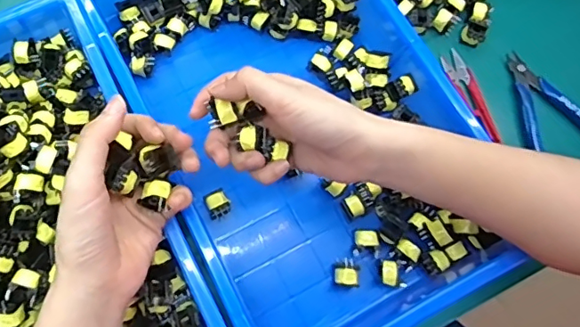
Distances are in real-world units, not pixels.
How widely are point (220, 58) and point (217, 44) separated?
0.046 ft

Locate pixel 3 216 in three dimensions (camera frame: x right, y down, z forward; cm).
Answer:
(-20.6, 3.8, 35.9)

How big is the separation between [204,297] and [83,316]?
0.098m

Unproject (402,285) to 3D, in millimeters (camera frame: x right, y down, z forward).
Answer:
(86, 95, 454)

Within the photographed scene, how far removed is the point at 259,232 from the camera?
17.66 inches

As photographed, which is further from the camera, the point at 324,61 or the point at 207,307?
the point at 324,61

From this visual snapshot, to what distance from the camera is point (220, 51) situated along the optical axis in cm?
48.4

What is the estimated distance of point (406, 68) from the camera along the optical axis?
0.470m

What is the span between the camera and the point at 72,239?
29.4cm

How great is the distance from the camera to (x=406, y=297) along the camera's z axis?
1.483ft

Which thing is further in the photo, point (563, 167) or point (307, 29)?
point (307, 29)

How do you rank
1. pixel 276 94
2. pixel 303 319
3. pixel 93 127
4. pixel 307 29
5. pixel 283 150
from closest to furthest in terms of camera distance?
pixel 93 127
pixel 276 94
pixel 283 150
pixel 303 319
pixel 307 29

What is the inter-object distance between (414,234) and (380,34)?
17.8 centimetres

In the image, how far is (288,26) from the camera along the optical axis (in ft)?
1.547

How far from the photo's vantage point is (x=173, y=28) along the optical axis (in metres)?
0.461

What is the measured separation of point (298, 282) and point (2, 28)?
33.6cm

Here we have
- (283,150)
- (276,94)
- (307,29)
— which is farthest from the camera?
(307,29)

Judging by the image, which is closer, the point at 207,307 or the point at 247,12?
the point at 207,307

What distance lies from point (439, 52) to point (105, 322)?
38.2 centimetres

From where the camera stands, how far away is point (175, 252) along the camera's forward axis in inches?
15.11

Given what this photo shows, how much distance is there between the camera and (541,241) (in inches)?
15.36

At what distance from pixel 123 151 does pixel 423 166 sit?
0.634 ft

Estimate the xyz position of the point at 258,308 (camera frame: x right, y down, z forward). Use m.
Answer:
(-0.029, 0.113, 0.435)
